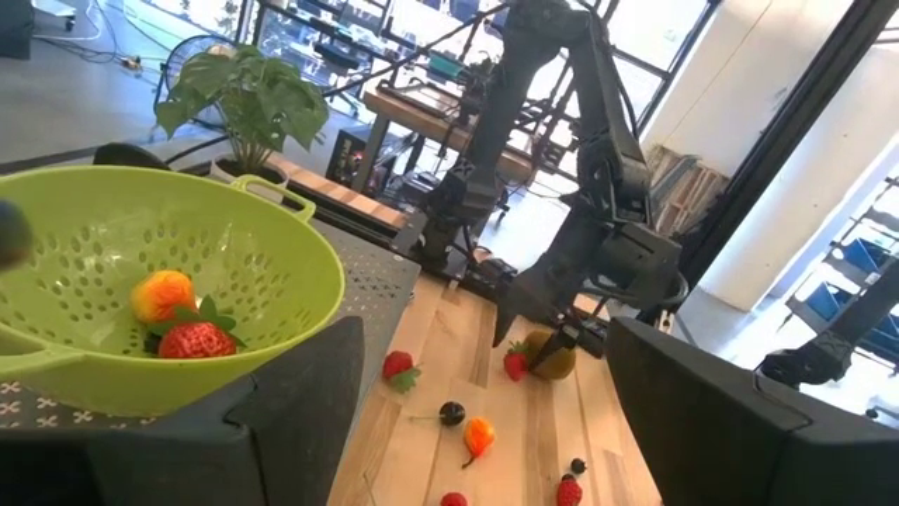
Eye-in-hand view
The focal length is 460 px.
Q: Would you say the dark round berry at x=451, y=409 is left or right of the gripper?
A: left
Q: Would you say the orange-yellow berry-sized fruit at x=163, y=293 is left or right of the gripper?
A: left
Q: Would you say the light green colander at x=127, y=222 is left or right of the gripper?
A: left
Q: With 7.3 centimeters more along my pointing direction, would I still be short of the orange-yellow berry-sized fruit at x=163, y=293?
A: yes
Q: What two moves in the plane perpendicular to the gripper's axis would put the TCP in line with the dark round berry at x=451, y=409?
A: 1.2 centimeters left, 24.7 centimeters down
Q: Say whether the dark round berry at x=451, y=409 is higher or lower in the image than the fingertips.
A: lower
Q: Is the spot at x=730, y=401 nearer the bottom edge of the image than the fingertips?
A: yes
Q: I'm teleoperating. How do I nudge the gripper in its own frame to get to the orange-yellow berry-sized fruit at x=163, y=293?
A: 15.7 centimeters left, 4.0 centimeters down, 11.1 centimeters forward
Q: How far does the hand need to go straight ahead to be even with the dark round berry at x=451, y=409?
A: around 28.4 centimeters
